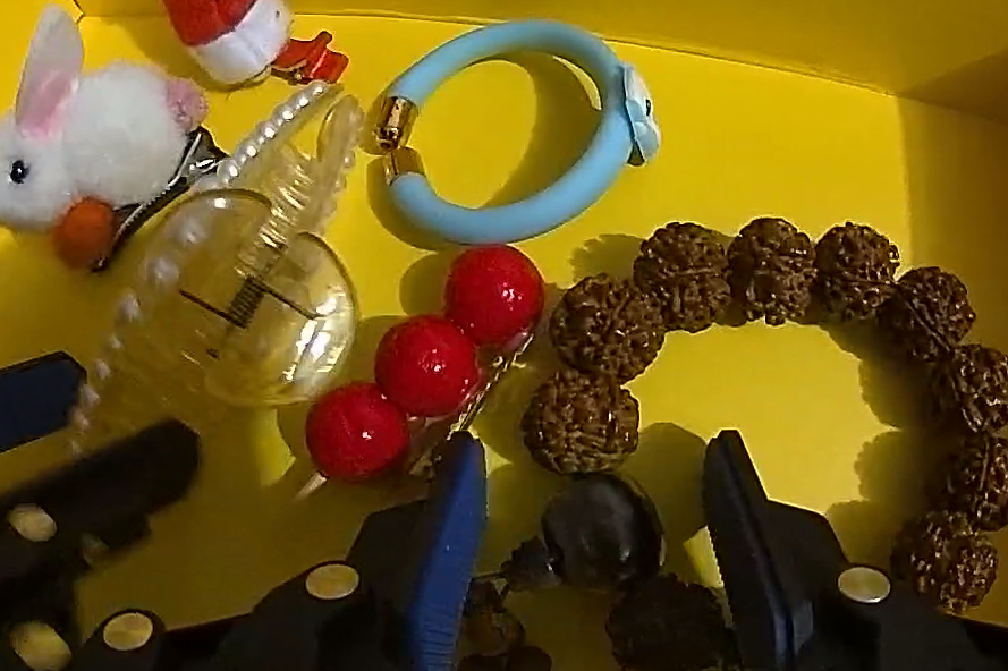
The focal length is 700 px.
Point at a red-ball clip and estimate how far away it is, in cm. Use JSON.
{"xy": [430, 362], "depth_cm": 11.9}
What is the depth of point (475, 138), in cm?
16.0
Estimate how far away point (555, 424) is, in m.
0.113
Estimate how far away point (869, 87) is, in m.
0.164
